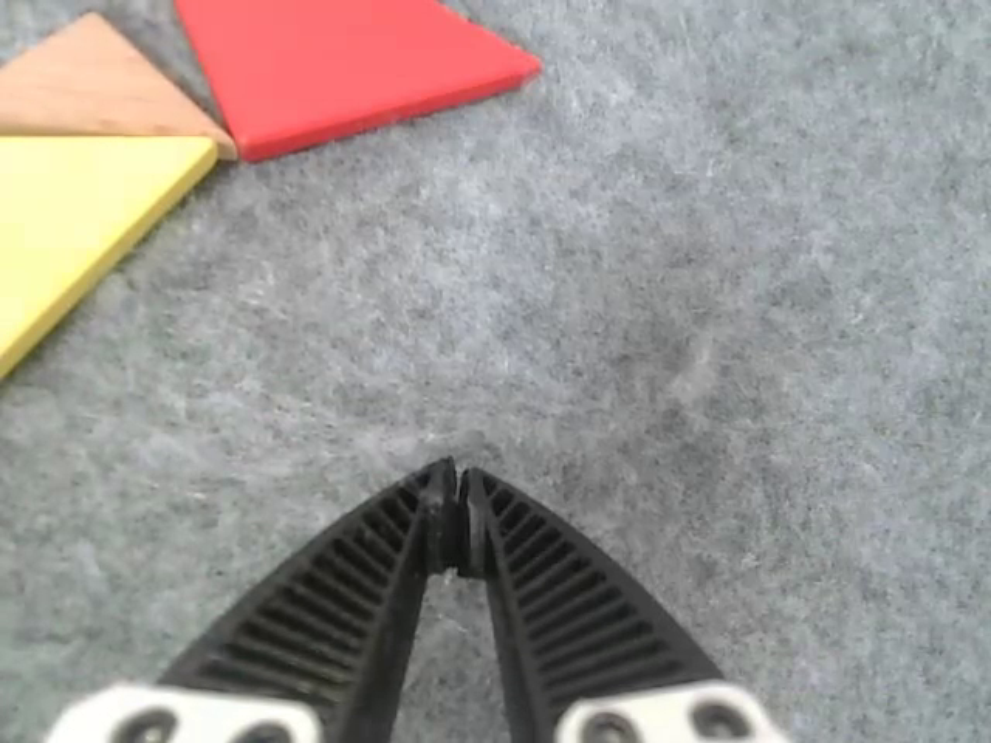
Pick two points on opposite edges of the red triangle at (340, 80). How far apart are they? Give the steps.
True span: about 6.6 cm
Endpoints: (208, 80), (524, 80)
Apparent span = 524 - 208 = 316 px
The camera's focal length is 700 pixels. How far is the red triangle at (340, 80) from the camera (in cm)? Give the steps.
Depth = focal length * true span / apparent span = 700 * 6.6 / 316 = 14.6 cm
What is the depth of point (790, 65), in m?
0.186
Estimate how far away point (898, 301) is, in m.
0.187
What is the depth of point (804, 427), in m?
0.173
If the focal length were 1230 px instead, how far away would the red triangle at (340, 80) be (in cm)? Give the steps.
Depth = focal length * true span / apparent span = 1230 * 6.6 / 316 = 25.7 cm
